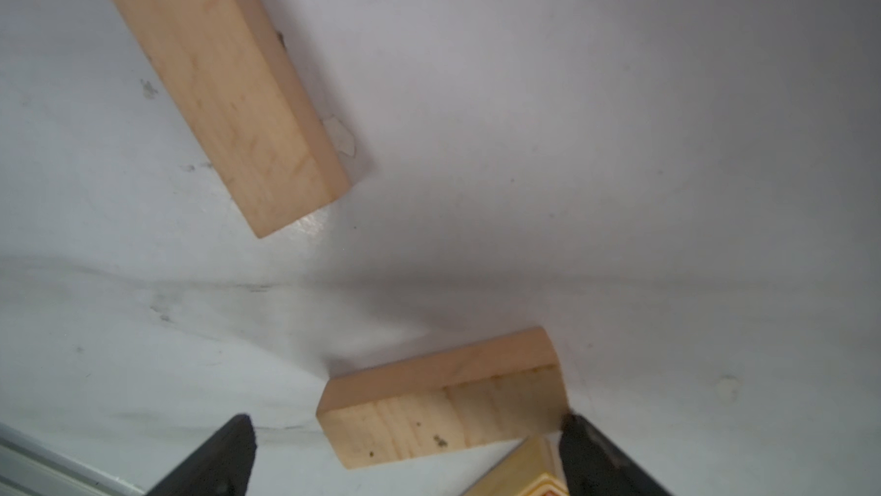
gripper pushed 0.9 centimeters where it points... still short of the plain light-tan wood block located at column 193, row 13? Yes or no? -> yes
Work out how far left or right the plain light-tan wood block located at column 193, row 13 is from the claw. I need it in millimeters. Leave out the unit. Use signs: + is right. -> -44
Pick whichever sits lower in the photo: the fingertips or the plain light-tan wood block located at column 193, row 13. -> the fingertips
